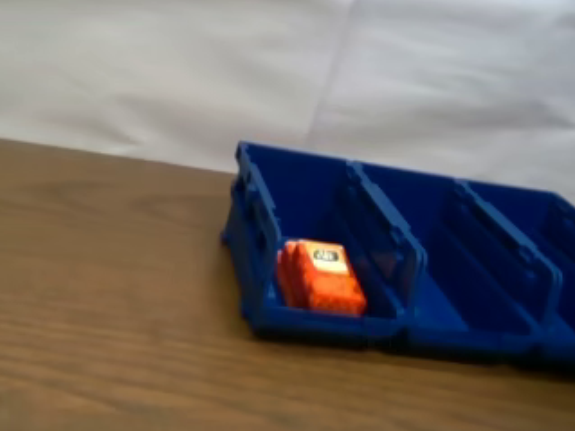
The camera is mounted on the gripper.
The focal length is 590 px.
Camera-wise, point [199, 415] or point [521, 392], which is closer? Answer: point [199, 415]
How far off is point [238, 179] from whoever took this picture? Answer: about 465 mm
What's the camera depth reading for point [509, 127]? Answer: about 677 mm
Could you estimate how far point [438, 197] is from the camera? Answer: about 546 mm
